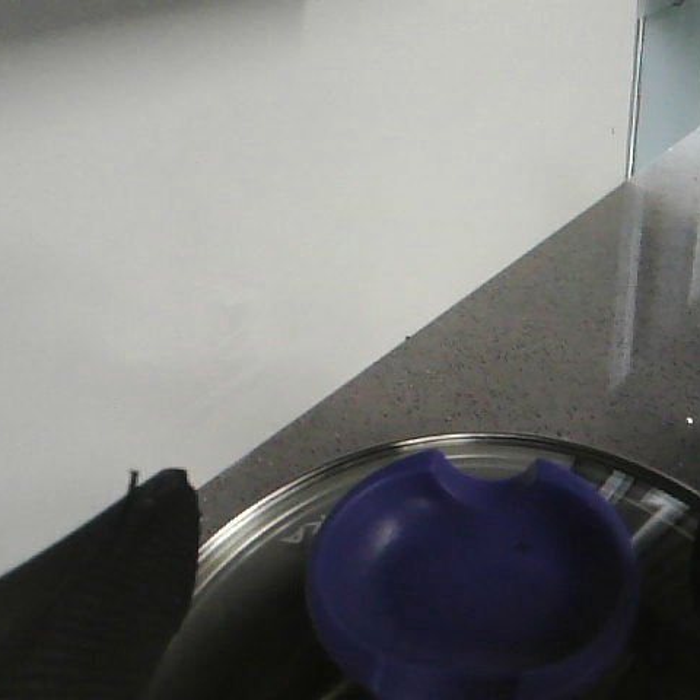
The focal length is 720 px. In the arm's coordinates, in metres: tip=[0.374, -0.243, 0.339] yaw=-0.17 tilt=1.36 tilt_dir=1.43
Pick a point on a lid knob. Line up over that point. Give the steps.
Lid knob: at (473, 576)
Going straight down, the gripper lands at: (466, 638)
Gap right in the image ≈ 0.001 m
Gap up in the image ≈ 0.013 m
Image right, in the arm's axes = (cos(yaw), sin(yaw)) = (cos(-0.17), sin(-0.17)) = (0.986, -0.169)
Image up, in the arm's axes = (-sin(yaw), cos(yaw)) = (0.169, 0.986)
Move = gap right · image right + gap up · image up = 0.001 · (0.986, -0.169) + 0.013 · (0.169, 0.986) = (0.003, 0.013) m
Goal = tip + move = (0.374, -0.243) + (0.003, 0.013) = (0.377, -0.230) m
Length of the move = √(0.003² + 0.013²) = 0.013 m
Lined up already (within 0.02 m)? 0.013 < 0.02, so yes
